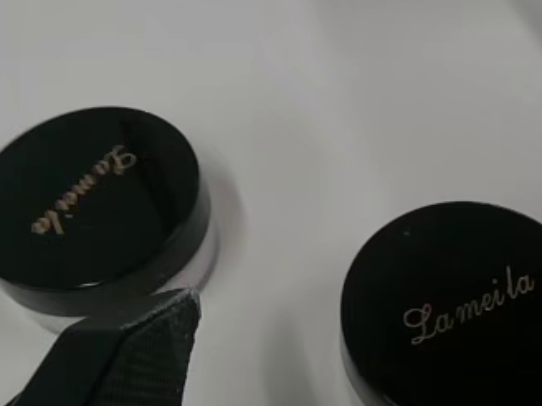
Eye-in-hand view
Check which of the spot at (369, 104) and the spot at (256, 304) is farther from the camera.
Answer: the spot at (369, 104)
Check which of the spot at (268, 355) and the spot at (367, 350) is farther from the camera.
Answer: the spot at (268, 355)
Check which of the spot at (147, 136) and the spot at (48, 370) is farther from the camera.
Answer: the spot at (147, 136)
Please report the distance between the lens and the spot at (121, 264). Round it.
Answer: roughly 14 cm
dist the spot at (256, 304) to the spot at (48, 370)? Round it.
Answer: roughly 10 cm
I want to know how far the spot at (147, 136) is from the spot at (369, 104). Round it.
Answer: roughly 7 cm
